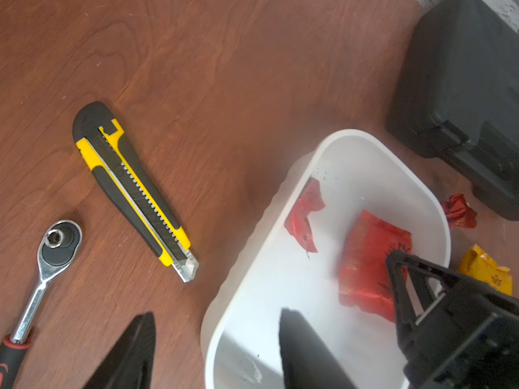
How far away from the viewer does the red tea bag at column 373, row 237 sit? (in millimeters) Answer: 282
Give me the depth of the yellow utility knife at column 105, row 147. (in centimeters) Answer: 23.5
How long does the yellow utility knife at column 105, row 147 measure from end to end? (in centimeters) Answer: 16.6
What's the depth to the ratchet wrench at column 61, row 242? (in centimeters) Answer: 19.7
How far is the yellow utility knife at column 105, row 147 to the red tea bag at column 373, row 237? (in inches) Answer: 10.6
